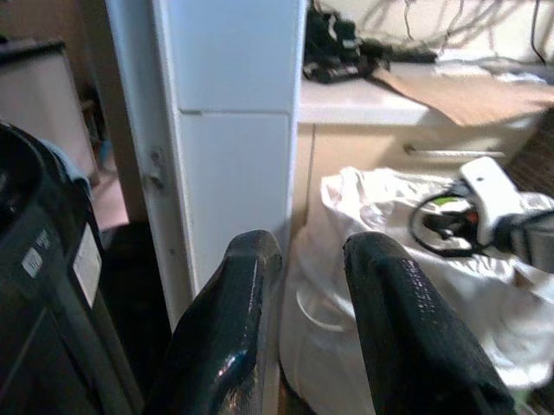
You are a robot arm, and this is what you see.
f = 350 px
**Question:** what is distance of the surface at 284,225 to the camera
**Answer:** 0.481m.

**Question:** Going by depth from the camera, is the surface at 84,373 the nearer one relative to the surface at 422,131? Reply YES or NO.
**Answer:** YES.

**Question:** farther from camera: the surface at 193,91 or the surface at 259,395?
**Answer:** The surface at 193,91.

